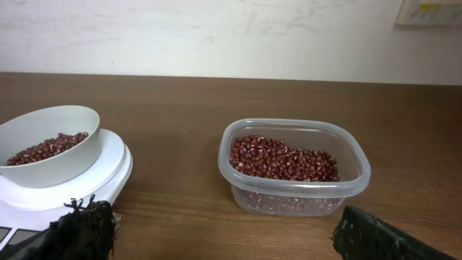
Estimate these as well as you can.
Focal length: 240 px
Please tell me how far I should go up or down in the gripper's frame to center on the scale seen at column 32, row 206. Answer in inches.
4.3 in down

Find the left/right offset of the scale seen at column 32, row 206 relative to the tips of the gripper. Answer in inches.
8.4 in left

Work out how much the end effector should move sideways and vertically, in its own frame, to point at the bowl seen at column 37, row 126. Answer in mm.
256 mm left, 54 mm down

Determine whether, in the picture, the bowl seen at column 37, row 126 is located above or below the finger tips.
above

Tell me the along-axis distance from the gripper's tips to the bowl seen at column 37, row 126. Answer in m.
0.209 m

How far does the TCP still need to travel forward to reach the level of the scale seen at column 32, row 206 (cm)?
12.0 cm

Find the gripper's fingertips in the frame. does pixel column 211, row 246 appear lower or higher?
lower

